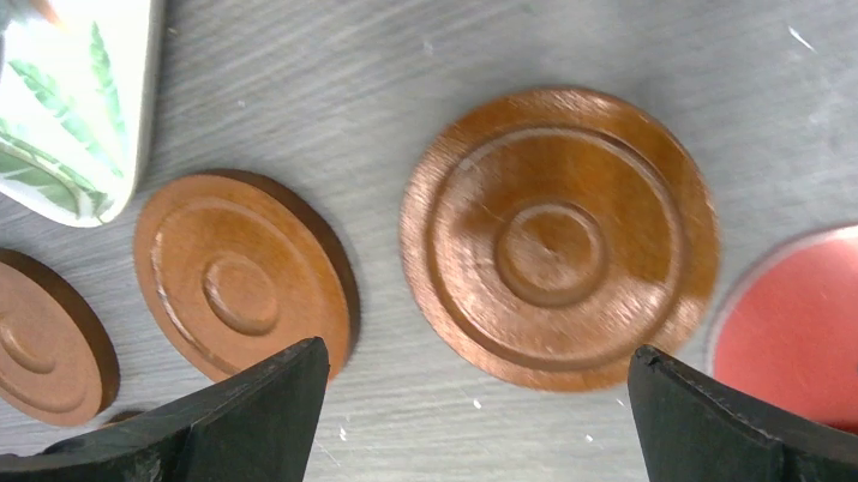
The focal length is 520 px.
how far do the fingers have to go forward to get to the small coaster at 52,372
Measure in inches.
2.9 in.
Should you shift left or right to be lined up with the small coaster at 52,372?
Left.
